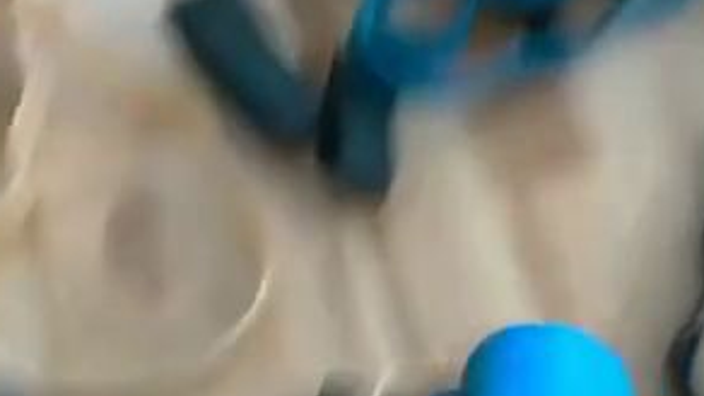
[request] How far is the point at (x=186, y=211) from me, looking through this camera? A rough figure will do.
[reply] roughly 9 inches
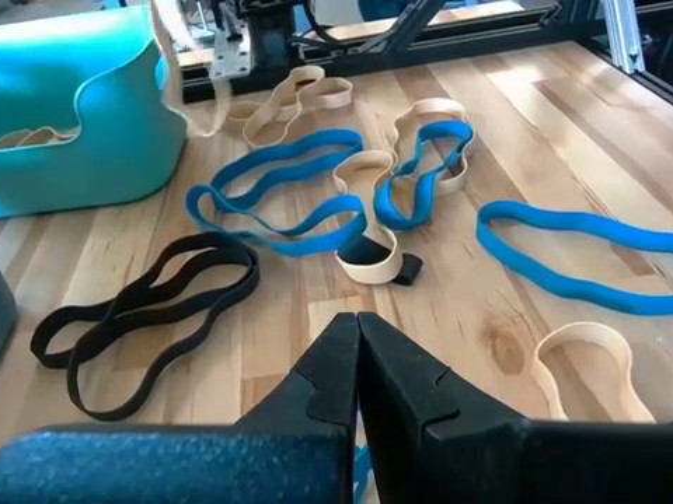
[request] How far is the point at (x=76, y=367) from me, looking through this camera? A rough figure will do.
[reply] roughly 10 inches
